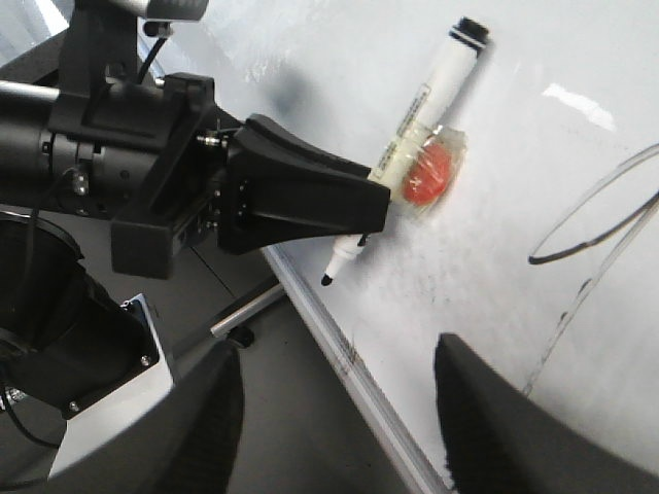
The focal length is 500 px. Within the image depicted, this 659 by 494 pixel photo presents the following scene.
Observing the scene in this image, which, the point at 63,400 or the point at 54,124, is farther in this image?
the point at 63,400

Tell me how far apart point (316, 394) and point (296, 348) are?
0.491ft

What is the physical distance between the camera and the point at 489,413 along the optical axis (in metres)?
0.08

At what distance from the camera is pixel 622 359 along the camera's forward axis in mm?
171

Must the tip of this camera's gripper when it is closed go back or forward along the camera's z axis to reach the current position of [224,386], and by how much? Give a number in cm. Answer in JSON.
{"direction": "back", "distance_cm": 2.1}

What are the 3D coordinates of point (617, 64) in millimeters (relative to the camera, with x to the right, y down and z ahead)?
(94, -57, 169)

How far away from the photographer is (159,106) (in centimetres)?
21.1

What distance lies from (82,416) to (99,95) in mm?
355

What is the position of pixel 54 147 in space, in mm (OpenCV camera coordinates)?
(-113, -36, 206)

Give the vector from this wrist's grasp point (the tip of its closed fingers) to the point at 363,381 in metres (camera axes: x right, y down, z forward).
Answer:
(0.016, 0.050, 0.168)

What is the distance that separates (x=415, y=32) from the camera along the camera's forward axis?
24.5cm

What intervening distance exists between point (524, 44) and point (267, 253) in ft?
0.76

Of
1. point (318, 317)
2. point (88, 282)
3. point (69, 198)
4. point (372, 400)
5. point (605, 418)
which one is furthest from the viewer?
point (88, 282)

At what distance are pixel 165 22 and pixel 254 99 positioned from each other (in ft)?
0.57

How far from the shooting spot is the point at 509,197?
205 millimetres

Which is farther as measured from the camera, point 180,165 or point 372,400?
point 372,400

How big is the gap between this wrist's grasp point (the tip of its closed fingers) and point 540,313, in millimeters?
111

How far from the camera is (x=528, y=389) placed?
20.1 cm

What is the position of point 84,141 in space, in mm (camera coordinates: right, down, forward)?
(-101, -39, 207)

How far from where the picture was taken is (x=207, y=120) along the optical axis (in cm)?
21.5

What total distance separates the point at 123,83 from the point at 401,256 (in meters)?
0.15

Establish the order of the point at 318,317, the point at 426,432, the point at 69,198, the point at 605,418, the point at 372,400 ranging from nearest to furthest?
the point at 605,418 < the point at 69,198 < the point at 426,432 < the point at 372,400 < the point at 318,317

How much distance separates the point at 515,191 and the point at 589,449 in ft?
0.48

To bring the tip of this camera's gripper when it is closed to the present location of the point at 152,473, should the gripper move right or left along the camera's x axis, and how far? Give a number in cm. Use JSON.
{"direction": "left", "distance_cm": 2.4}

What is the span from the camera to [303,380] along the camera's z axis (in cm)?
138.2

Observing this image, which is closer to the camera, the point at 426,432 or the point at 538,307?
the point at 538,307

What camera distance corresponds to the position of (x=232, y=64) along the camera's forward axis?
0.42m
